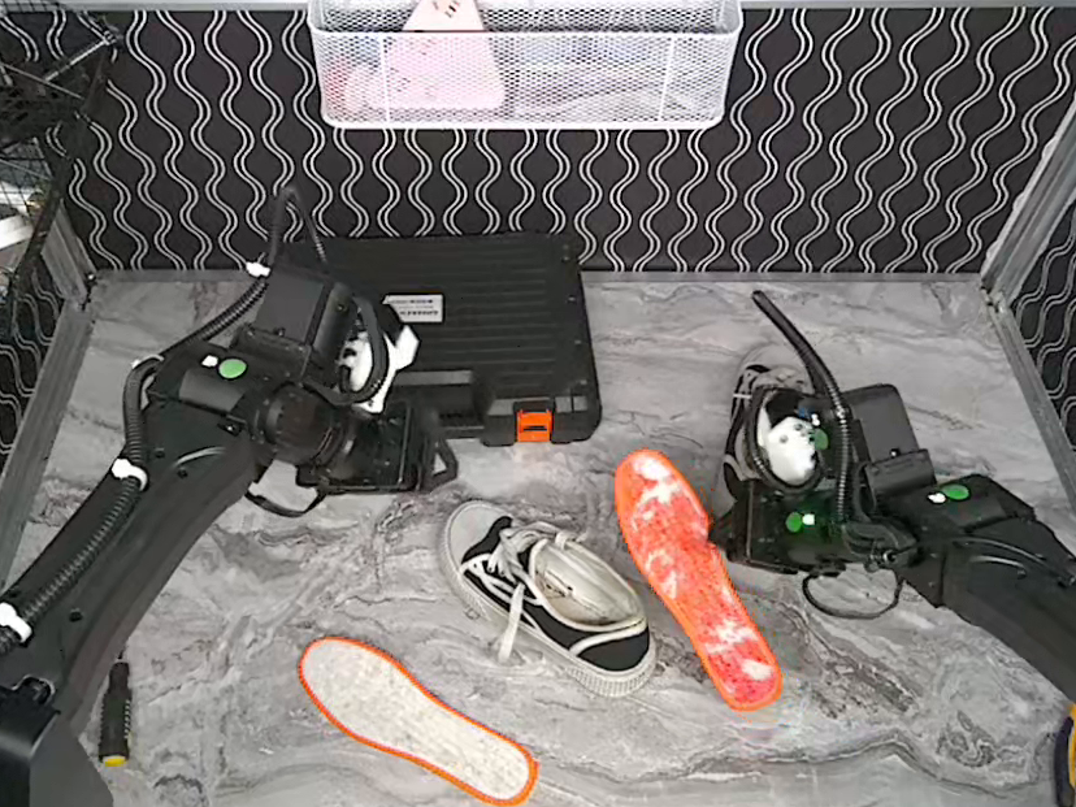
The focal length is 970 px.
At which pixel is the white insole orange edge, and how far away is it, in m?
(367, 690), 0.891 m
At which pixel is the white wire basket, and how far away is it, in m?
(459, 43), 0.942 m
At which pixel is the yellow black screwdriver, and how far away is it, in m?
(116, 688), 0.884 m
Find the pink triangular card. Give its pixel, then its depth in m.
(465, 73), 0.889 m
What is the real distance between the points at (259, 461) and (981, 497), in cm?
45.3
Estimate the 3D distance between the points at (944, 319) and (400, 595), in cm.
74.6
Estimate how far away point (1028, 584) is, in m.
0.557
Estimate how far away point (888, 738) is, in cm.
87.3
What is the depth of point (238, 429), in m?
0.547
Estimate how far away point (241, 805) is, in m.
0.841
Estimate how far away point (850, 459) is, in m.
0.684
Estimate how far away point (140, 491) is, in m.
0.507
